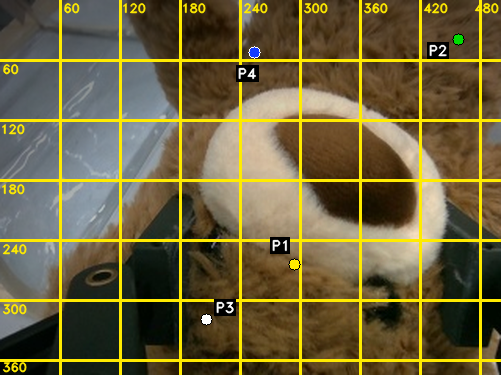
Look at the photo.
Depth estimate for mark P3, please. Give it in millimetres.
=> 83
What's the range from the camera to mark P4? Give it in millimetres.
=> 146
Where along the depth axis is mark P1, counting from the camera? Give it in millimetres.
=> 82
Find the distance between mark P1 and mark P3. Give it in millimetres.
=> 25
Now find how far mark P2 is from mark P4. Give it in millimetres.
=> 80
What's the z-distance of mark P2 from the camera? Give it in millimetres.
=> 122
